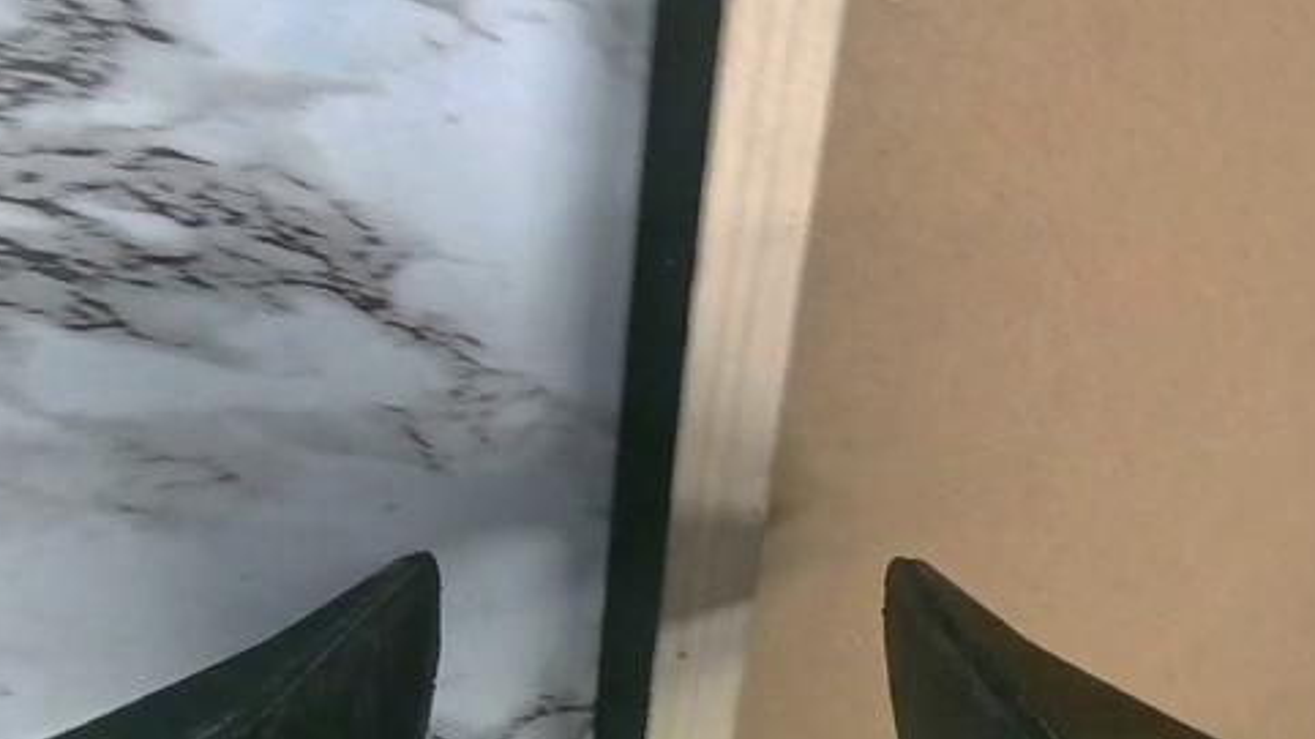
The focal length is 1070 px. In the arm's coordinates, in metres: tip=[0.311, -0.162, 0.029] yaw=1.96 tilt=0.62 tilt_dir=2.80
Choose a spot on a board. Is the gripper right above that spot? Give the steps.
Board: at (1190, 271)
Spot straight below the gripper: (647, 568)
Error right in the picture ≈ 0.100 m
Error up in the picture ≈ 0.031 m
Picture right, in the arm's axes = (cos(yaw), sin(yaw)) = (cos(1.96), sin(1.96)) = (-0.379, 0.925)
Picture up, in the arm's axes = (-sin(yaw), cos(yaw)) = (-0.925, -0.379)
Move = error right × picture right + error up × picture up = 0.100 × (-0.379, 0.925) + 0.031 × (-0.925, -0.379) = (-0.067, 0.081) m
Target = tip + move = (0.311, -0.162) + (-0.067, 0.081) = (0.244, -0.081) m
Length of the move = √((-0.067)² + 0.081²) = 0.105 m
Lined up (within 0.02 m)? 0.105 ≥ 0.02, so no
